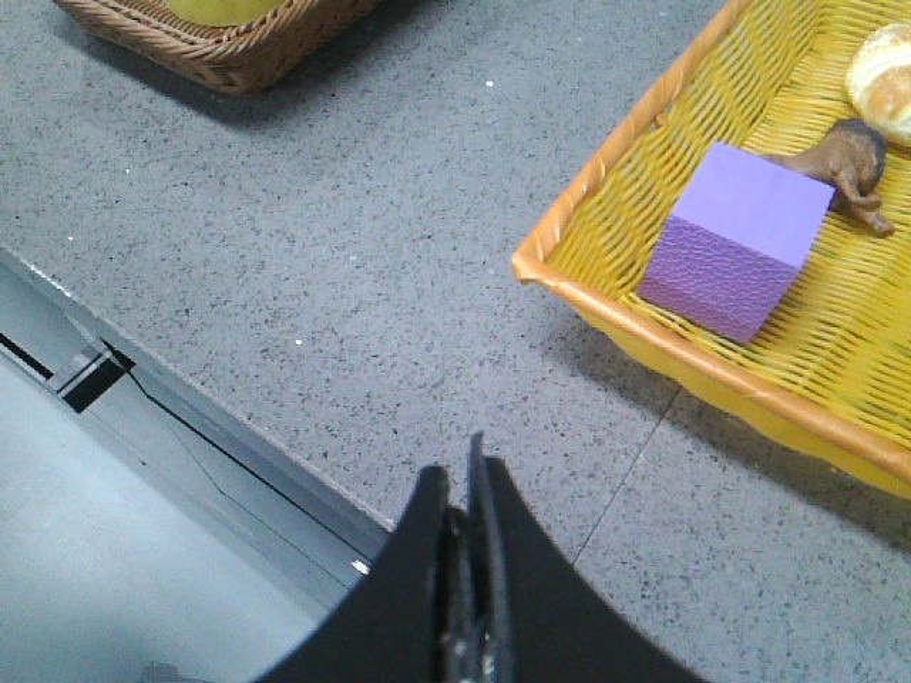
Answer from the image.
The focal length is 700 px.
Within the frame, could more equal-width items be lined up side by side to the right of the yellow basket at pixel (820, 383) than to its left?
Answer: No
Looking at a transparency of this image from its reverse side, is the purple block at pixel (742, 228) to the left or right?
Answer: Left
Which side edge of the image, right or left, would the purple block at pixel (742, 228) reach first if pushed sideways along the shortest route out?
Answer: Right
